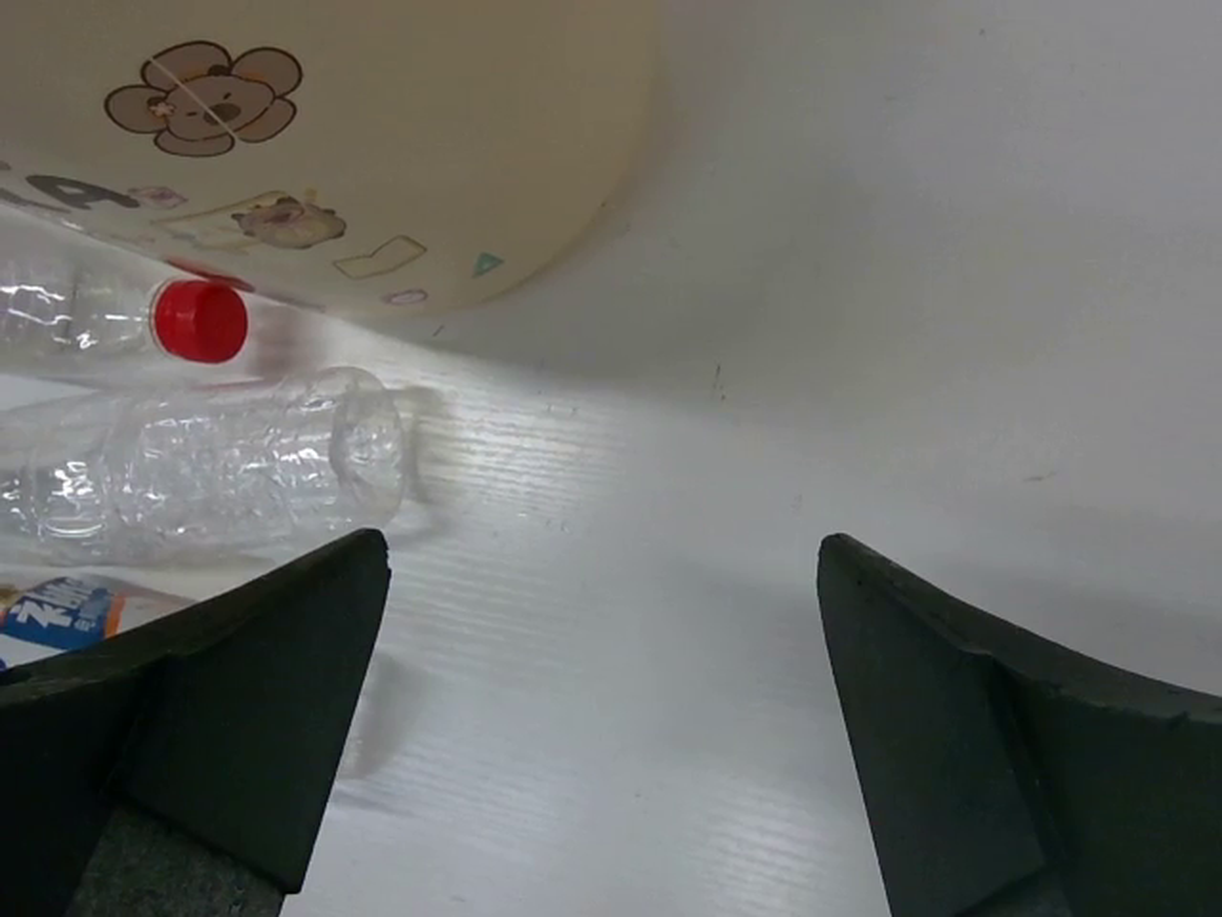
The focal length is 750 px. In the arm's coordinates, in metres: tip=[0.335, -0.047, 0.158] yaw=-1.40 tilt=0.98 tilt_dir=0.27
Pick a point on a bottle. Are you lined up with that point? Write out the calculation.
Bottle: pixel (149, 476)
Spot straight below the gripper: (665, 539)
Gap right in the picture ≈ -0.224 m
Gap up in the picture ≈ 0.024 m
Picture right, in the arm's axes = (cos(yaw), sin(yaw)) = (cos(-1.40), sin(-1.40)) = (0.170, -0.985)
Picture up, in the arm's axes = (-sin(yaw), cos(yaw)) = (0.985, 0.170)
Move = gap right × picture right + gap up × picture up = -0.224 × (0.170, -0.985) + 0.024 × (0.985, 0.170) = (-0.014, 0.225) m
New position = tip + move = (0.335, -0.047) + (-0.014, 0.225) = (0.321, 0.178) m
Distance to move = √((-0.014)² + 0.225²) = 0.225 m
Lined up (within 0.02 m)? 0.225 ≥ 0.02, so no
